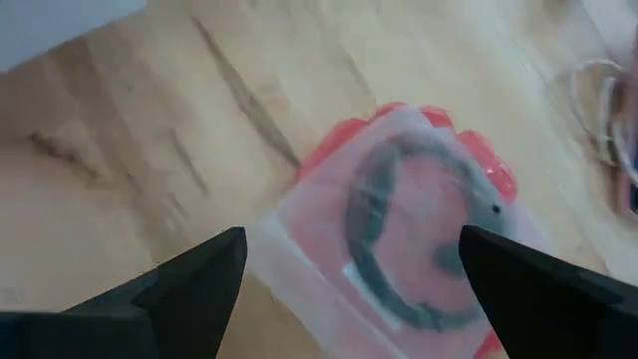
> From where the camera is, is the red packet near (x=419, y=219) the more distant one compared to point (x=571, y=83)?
No
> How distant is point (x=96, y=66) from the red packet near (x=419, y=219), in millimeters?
161
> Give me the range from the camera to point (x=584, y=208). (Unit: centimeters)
21.1
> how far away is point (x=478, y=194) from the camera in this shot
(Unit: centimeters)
14.8
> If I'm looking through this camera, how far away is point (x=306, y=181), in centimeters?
13.2
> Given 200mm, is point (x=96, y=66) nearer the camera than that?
Yes
